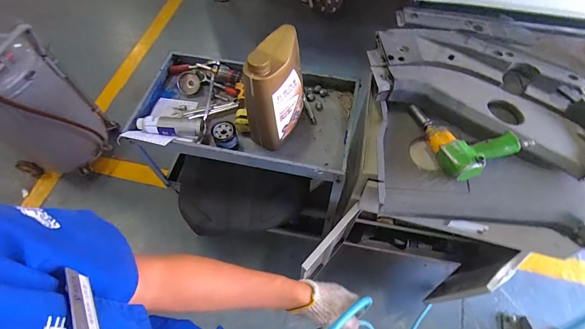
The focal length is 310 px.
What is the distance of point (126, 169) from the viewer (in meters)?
1.72

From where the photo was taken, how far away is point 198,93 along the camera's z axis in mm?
1061

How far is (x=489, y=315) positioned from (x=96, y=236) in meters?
1.63

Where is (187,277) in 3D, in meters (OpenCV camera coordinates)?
(-0.142, 0.152, 0.419)

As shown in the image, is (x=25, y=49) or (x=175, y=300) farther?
(x=25, y=49)

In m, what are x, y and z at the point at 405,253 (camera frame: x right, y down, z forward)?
(0.517, 0.408, 1.419)

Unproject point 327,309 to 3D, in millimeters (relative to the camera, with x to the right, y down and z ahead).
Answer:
(56, 229, 489)

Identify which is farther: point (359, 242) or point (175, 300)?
point (359, 242)

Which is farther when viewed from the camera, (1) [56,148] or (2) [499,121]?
(1) [56,148]

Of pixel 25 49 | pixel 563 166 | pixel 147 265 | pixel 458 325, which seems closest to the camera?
pixel 147 265

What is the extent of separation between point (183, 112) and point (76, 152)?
875 mm

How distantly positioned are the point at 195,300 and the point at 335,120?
2.364 ft

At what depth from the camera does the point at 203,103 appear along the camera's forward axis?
1020 millimetres

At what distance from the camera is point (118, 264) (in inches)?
12.95

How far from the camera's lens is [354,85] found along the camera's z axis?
3.332 feet

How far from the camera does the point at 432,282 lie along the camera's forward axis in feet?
4.68

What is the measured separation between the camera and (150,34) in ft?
7.61

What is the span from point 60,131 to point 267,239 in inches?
40.66

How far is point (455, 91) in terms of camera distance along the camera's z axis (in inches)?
34.81

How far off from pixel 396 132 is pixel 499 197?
0.30m

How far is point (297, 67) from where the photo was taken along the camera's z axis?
807mm

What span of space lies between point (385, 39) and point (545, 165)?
53.8 cm

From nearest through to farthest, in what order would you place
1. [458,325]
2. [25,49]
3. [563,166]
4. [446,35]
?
[563,166], [446,35], [25,49], [458,325]
